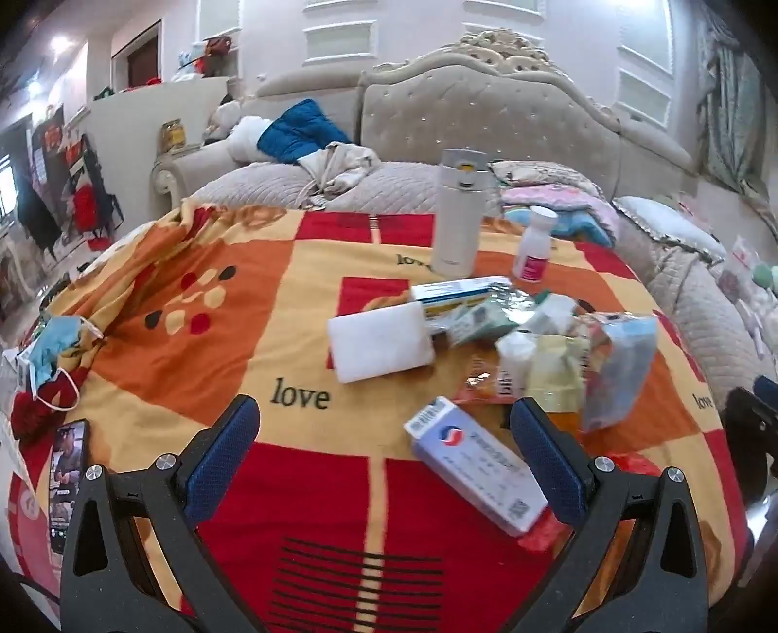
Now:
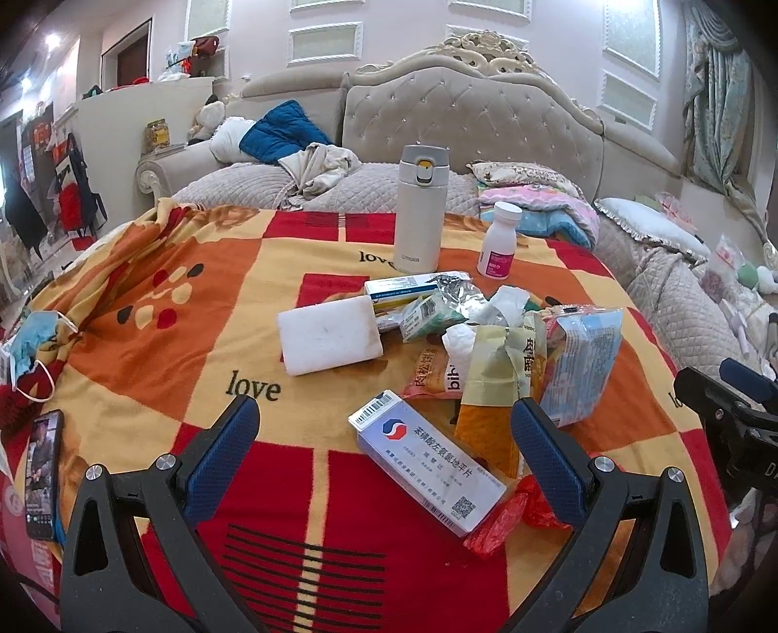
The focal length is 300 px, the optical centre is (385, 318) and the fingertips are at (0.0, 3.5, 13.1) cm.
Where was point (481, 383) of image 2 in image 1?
[542, 390]
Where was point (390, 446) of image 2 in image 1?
[448, 452]
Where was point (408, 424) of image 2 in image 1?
[463, 430]
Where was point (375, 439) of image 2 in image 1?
[433, 446]
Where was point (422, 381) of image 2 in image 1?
[475, 387]
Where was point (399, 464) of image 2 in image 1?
[458, 470]
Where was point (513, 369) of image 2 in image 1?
[573, 376]
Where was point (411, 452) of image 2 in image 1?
[468, 457]
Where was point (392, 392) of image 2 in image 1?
[446, 398]
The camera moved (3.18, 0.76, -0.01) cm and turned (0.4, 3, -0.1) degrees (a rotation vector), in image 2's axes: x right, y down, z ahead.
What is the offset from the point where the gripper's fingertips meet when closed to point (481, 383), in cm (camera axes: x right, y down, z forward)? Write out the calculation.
Match in image 1: (542, 390)
Lens distortion: too large to triangulate
Depth ≈ 16.3 cm
Right of the camera ≈ 5.5 cm
Down from the camera ≈ 3.7 cm
From the fingertips = (right, down, depth) - fingertips = (5.5, 3.7, 16.3) - (0.0, 3.5, 13.1) = (5.5, 0.2, 3.2) cm
If I closed now, would that point be between the fingertips? no
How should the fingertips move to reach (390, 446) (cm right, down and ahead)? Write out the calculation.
Match in image 1: (448, 452)
Lens distortion: too large to triangulate
Depth ≈ 20.3 cm
Right of the camera ≈ 0.4 cm
Down from the camera ≈ 9.2 cm
From the fingertips = (right, down, depth) - fingertips = (0.4, 9.2, 20.3) - (0.0, 3.5, 13.1) = (0.4, 5.7, 7.2) cm
If I closed now, would that point be between the fingertips? no
